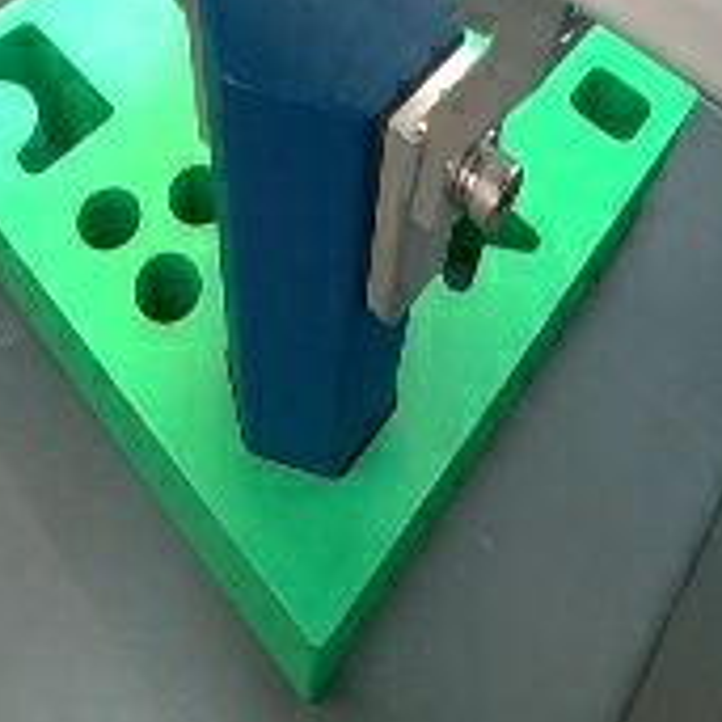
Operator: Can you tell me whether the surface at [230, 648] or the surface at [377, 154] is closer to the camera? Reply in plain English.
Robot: Going with the surface at [377, 154].
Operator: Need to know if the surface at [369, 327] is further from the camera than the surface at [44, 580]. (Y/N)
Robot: N.
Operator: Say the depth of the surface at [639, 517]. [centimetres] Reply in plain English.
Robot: I'd say 25.3 centimeters.
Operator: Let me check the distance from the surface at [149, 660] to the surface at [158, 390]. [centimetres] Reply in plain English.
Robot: It's about 6.8 centimeters.
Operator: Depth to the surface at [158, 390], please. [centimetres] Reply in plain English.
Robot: I'd say 19.3 centimeters.
